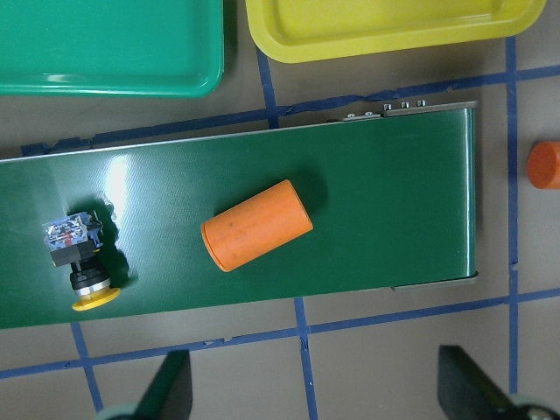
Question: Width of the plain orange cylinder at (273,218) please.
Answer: 4.5 cm.

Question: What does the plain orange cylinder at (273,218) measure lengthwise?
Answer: 8.5 cm.

